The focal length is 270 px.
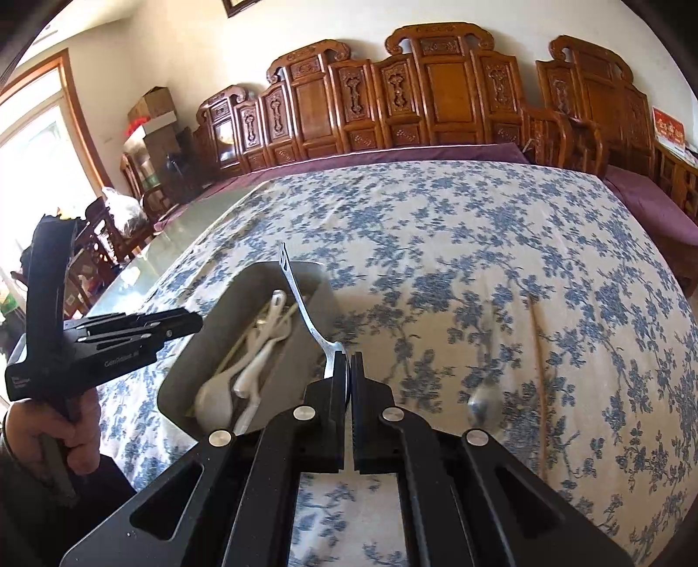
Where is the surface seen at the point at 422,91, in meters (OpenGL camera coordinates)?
(0.344, 0.934, -0.944)

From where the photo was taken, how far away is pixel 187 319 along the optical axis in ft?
0.634

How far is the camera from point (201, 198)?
1.448 metres

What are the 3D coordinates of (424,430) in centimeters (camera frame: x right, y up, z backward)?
(2.3, -4.1, -7.1)

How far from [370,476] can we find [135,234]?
1.991 metres

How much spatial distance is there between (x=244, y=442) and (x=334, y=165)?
4.006 ft

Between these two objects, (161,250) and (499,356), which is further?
(161,250)

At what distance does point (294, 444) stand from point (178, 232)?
2.824ft

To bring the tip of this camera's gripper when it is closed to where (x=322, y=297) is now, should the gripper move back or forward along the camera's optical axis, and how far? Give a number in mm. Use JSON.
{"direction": "forward", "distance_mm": 126}

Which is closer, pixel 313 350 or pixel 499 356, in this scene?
pixel 499 356

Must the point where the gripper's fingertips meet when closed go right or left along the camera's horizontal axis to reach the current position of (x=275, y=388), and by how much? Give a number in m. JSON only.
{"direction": "left", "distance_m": 0.057}

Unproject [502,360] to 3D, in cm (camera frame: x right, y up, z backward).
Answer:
(13.8, -5.8, -20.5)

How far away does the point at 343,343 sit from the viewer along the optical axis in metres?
0.267

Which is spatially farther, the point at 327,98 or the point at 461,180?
the point at 327,98

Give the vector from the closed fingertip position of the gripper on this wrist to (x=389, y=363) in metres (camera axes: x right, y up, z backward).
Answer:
(0.037, -0.026, -0.107)

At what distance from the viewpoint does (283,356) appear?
0.202m

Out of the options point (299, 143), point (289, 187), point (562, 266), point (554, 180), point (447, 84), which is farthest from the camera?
point (299, 143)

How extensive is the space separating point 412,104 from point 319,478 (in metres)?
1.357

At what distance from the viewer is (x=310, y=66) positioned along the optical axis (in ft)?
3.388

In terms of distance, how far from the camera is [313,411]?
7.9 centimetres

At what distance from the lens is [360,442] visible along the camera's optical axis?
0.234ft

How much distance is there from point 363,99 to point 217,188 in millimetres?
1037

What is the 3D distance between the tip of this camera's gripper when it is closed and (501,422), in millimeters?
141

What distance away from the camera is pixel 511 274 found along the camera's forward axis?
0.895ft

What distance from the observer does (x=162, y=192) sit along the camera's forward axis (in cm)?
141.0

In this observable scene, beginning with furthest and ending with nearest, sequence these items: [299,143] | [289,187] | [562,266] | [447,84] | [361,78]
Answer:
[299,143] → [361,78] → [447,84] → [289,187] → [562,266]

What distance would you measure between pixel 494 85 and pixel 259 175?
1.307 meters
